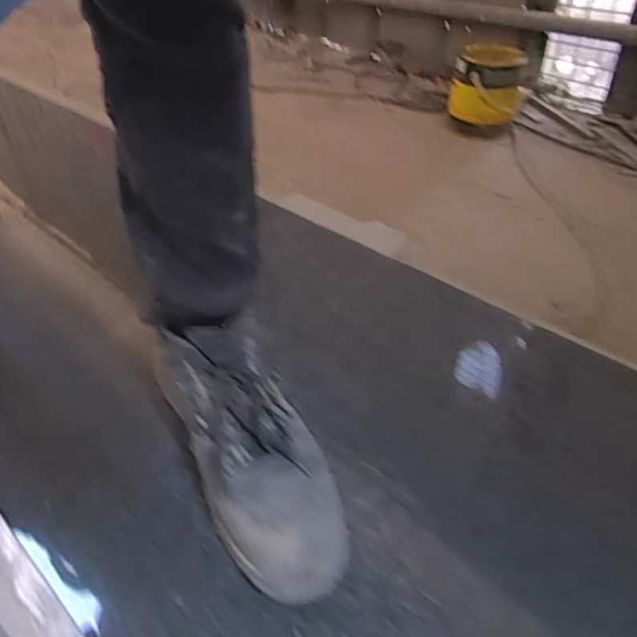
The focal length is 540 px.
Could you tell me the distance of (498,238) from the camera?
3.808 ft

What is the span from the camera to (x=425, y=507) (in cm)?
57.0

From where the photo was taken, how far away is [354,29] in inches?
74.66

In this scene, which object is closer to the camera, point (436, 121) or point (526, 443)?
point (526, 443)

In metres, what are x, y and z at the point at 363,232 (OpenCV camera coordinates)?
(0.069, -0.146, 0.877)

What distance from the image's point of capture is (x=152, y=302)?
1.669ft

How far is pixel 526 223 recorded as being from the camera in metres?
1.199

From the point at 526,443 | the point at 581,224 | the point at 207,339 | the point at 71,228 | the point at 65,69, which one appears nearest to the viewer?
the point at 207,339

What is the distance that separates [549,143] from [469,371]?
41.00 inches

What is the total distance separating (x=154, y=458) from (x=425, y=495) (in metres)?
0.271

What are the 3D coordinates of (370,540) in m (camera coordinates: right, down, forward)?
(0.040, 0.187, 0.546)

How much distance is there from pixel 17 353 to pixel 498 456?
592 mm

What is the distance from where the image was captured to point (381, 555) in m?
0.538

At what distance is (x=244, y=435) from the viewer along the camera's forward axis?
0.513 metres

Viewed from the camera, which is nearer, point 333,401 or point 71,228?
point 333,401

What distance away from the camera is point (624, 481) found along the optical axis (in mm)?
624

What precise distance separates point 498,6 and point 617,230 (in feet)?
2.750

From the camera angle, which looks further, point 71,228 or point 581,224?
point 581,224

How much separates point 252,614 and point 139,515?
0.135 metres

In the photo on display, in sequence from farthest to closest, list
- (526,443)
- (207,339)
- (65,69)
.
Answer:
(65,69)
(526,443)
(207,339)

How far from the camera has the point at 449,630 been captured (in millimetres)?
503

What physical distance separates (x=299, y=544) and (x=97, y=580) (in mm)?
184

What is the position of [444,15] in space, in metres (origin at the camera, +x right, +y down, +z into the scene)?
(0.413, -0.998, 1.670)
